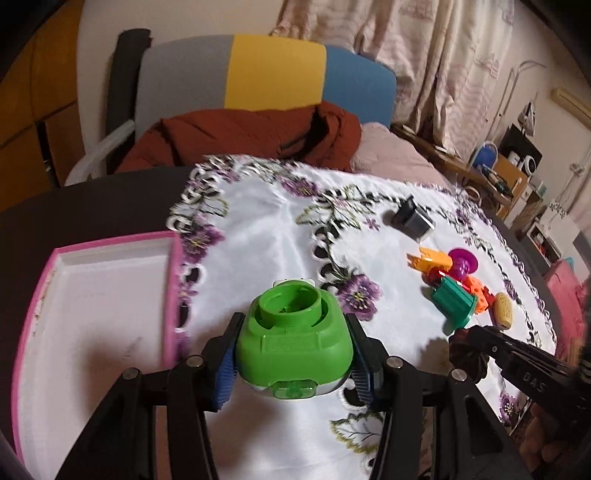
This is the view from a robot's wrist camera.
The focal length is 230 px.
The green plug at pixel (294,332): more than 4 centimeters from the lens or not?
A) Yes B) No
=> A)
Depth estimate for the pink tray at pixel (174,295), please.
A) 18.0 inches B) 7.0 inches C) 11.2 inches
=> B)
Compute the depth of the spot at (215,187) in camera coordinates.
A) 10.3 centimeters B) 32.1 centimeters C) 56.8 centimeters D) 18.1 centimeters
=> B)
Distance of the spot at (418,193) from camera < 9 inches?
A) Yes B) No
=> B)
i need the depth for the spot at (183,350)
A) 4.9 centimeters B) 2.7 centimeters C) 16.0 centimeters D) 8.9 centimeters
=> C)
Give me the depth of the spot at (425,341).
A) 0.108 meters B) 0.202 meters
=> B)
